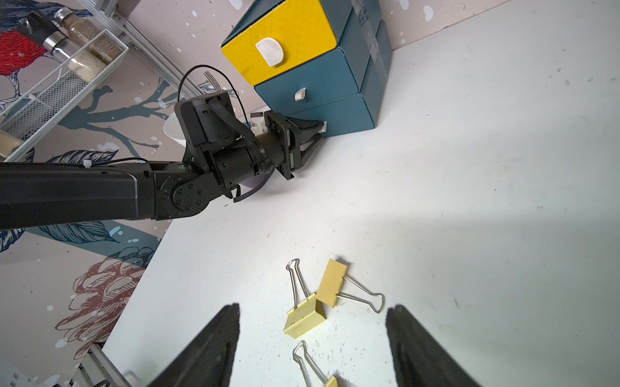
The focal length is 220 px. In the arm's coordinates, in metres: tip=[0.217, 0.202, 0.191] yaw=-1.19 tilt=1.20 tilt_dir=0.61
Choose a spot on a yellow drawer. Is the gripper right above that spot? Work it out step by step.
Yellow drawer: at (295, 23)
Spot straight below the gripper: (404, 352)
Error right in the picture: about -0.012 m
Error up in the picture: about 0.312 m
Picture right, in the arm's axes = (cos(yaw), sin(yaw)) = (cos(-1.19), sin(-1.19)) = (0.372, -0.928)
Picture up, in the arm's axes = (-sin(yaw), cos(yaw)) = (0.928, 0.372)
Move = error right * picture right + error up * picture up = -0.012 * (0.372, -0.928) + 0.312 * (0.928, 0.372) = (0.285, 0.127) m
Target = tip + move = (0.217, 0.202) + (0.285, 0.127) = (0.502, 0.329) m
Length of the move = sqrt(0.285^2 + 0.127^2) = 0.312 m
Lined up (within 0.02 m)? 0.312 >= 0.02, so no
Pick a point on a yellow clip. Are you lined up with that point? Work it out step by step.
Yellow clip: at (306, 315)
Spot straight below the gripper: (404, 352)
Error right in the picture: about -0.102 m
Error up in the picture: about 0.036 m
Picture right, in the arm's axes = (cos(yaw), sin(yaw)) = (cos(-1.19), sin(-1.19)) = (0.372, -0.928)
Picture up, in the arm's axes = (-sin(yaw), cos(yaw)) = (0.928, 0.372)
Move = error right * picture right + error up * picture up = -0.102 * (0.372, -0.928) + 0.036 * (0.928, 0.372) = (-0.005, 0.108) m
Target = tip + move = (0.217, 0.202) + (-0.005, 0.108) = (0.212, 0.310) m
Length of the move = sqrt((-0.005)^2 + 0.108^2) = 0.108 m
Lined up (within 0.02 m)? 0.108 >= 0.02, so no
